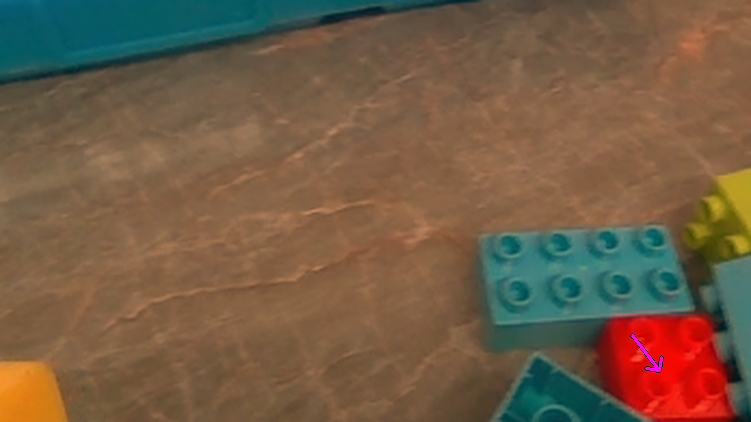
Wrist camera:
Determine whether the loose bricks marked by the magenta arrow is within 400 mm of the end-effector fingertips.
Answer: Yes
